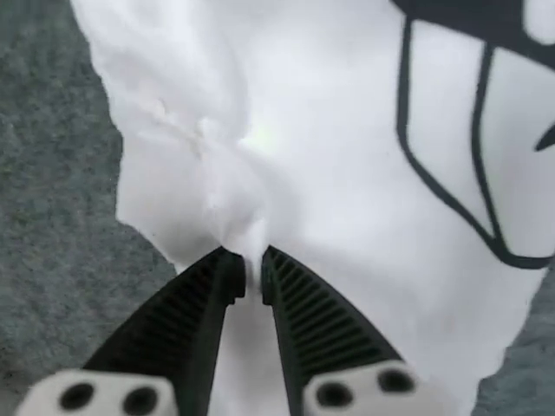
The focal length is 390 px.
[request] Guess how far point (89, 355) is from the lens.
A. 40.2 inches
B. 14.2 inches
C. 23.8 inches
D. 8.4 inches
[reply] D. 8.4 inches
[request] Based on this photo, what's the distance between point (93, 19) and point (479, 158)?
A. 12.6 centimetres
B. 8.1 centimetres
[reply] A. 12.6 centimetres
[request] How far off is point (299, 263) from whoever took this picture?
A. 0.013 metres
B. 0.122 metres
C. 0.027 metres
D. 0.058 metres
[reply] B. 0.122 metres
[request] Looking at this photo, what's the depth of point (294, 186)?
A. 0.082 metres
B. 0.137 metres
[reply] B. 0.137 metres
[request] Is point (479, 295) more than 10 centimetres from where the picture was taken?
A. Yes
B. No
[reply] A. Yes
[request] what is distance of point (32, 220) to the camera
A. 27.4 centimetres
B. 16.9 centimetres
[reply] B. 16.9 centimetres
